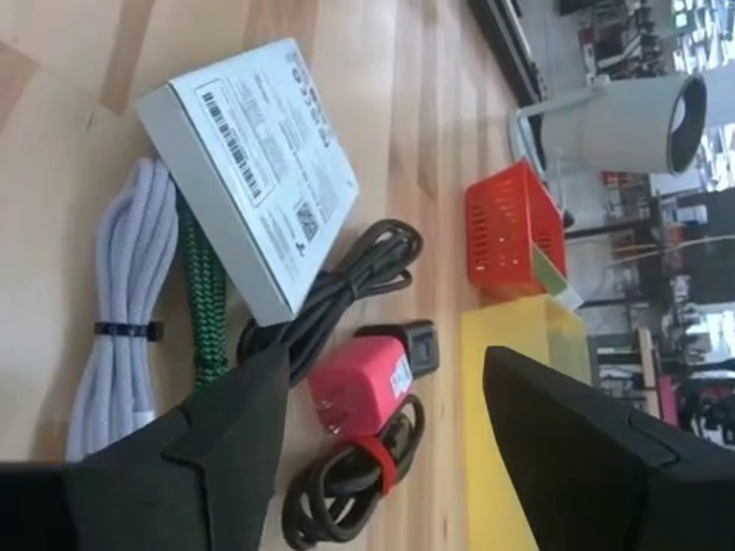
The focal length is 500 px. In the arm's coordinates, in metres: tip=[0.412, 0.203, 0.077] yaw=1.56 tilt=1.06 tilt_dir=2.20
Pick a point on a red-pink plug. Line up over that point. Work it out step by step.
Red-pink plug: at (356, 391)
Going straight down, the gripper lands at: (138, 366)
Offset right in the picture ≈ 0.090 m
Offset up in the picture ≈ -0.010 m
Picture right, in the arm's axes = (cos(yaw), sin(yaw)) = (cos(1.56), sin(1.56)) = (0.011, 1.000)
Picture up, in the arm's axes = (-sin(yaw), cos(yaw)) = (-1.000, 0.011)
Move = offset right × picture right + offset up × picture up = 0.090 × (0.011, 1.000) + (-0.010) × (-1.000, 0.011) = (0.011, 0.090) m
Target = tip + move = (0.412, 0.203) + (0.011, 0.090) = (0.423, 0.293) m
Length of the move = √(0.011² + 0.090²) = 0.091 m
Lined up to begin with (within 0.02 m)? 0.091 ≥ 0.02, so no
